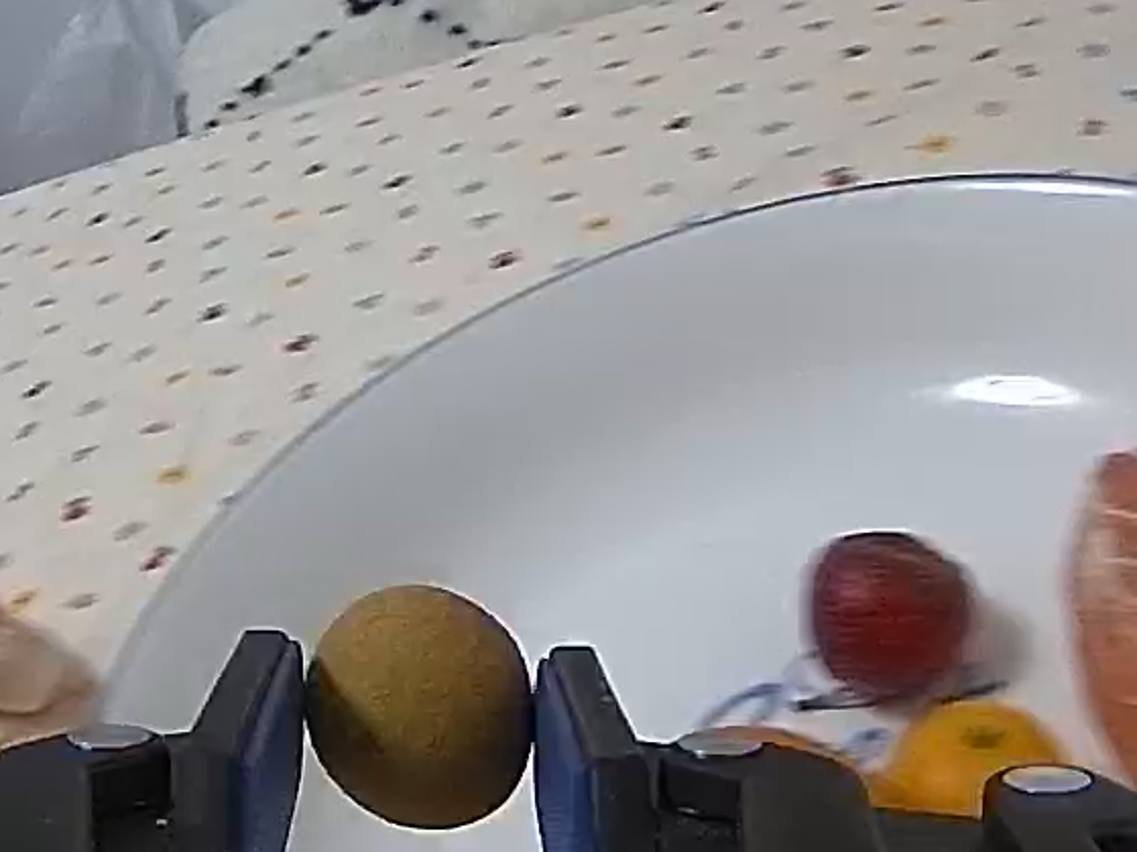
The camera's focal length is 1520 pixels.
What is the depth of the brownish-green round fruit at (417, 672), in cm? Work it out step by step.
Physical span ≈ 2.1 cm
Edges: (417, 586), (417, 826)
Span in the image = 826 - 586 = 240 px
Distance from the camera = focal length * physical span / span in the image = 1520 * 2.1 / 240 = 13.3 cm
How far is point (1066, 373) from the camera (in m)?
0.237
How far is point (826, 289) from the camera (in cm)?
26.6
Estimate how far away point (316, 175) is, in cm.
49.0
